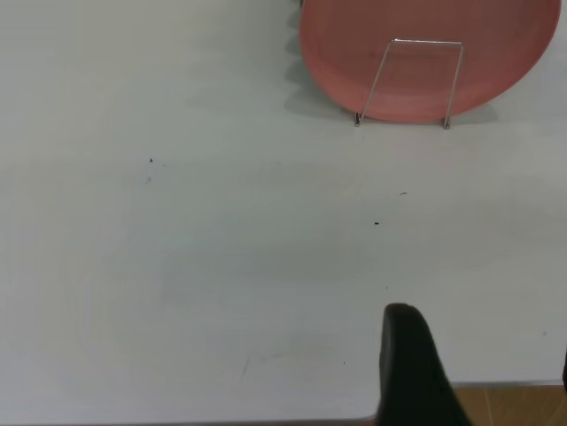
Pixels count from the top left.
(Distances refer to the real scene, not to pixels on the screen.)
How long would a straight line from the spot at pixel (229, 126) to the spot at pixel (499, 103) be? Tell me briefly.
~263mm
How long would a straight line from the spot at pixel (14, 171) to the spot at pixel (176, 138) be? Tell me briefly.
~149mm
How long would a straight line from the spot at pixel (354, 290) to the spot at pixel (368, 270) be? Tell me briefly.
~22mm
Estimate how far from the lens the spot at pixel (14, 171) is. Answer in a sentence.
It's roughly 500mm from the lens.
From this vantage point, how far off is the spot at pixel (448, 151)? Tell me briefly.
509mm, roughly.
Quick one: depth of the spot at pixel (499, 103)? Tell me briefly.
Approximately 532mm.
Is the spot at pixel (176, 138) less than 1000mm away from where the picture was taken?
yes
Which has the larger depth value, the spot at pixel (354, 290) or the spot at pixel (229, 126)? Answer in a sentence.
The spot at pixel (229, 126) is the more distant one.
